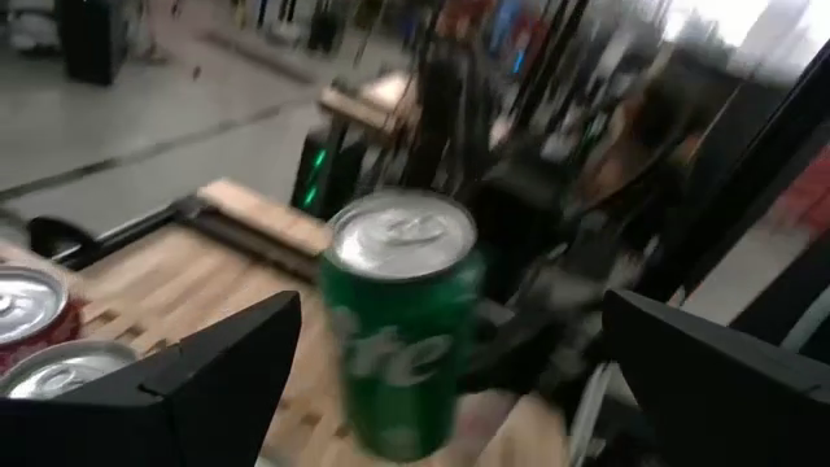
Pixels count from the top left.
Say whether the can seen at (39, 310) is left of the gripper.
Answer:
yep
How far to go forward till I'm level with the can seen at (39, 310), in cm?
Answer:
7.6 centimeters
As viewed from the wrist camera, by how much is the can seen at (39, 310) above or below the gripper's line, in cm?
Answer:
4.5 centimeters down
